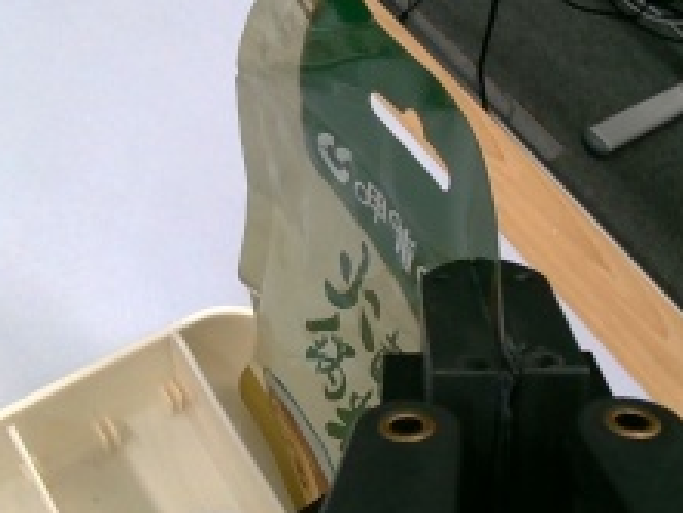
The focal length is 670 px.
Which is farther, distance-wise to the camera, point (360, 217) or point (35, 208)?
point (35, 208)

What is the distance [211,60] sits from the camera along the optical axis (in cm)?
37.3

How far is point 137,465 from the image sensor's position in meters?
0.254

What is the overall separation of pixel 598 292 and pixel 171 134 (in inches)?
9.50

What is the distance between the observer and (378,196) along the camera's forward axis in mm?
122

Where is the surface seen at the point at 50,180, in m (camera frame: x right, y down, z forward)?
(-0.127, -0.033, 0.315)

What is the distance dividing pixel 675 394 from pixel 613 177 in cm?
113.2

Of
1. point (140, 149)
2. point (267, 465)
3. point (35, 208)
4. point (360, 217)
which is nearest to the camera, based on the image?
point (360, 217)

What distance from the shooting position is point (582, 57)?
5.113ft

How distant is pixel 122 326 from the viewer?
28.5 cm

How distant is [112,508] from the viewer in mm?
245

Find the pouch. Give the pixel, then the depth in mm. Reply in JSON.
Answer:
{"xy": [341, 230], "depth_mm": 139}

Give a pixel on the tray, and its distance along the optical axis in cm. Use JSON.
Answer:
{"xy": [1, 492], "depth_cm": 23.6}

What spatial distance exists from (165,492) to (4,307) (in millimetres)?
99

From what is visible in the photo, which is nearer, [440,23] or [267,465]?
[267,465]

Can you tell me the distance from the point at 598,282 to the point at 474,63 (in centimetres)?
120.5

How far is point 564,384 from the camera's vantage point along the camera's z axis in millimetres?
77

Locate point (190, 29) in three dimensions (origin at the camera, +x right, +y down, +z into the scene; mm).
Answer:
(-82, -125, 382)

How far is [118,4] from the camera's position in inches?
14.98
